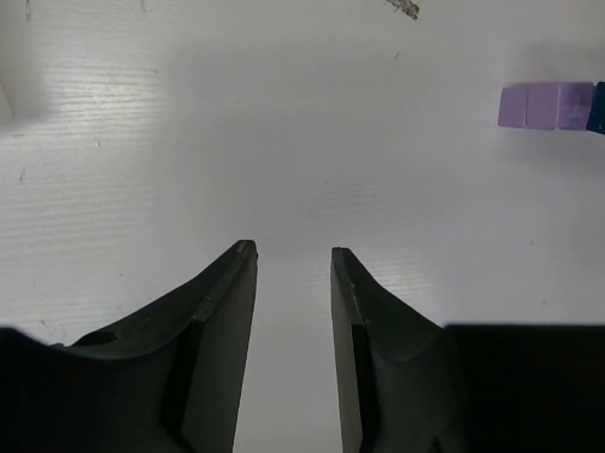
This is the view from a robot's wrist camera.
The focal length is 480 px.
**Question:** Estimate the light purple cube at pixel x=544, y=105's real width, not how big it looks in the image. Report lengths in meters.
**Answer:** 0.031 metres

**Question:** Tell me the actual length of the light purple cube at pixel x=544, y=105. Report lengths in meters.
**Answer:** 0.063 metres

